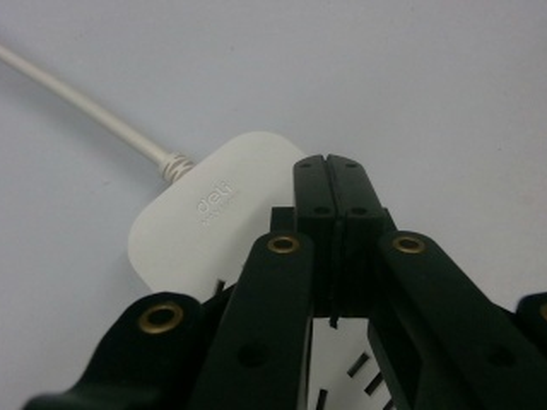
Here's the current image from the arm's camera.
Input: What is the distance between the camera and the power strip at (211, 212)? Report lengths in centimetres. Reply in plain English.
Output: Somewhere near 12.4 cm.
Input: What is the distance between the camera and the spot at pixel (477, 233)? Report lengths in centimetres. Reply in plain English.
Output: Somewhere near 14.5 cm.
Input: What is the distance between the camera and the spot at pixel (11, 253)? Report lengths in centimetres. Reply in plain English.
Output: Somewhere near 15.7 cm.
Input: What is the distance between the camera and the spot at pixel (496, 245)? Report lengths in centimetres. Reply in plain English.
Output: Somewhere near 14.2 cm.
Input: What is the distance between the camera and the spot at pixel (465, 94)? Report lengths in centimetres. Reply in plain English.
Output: Somewhere near 17.5 cm.
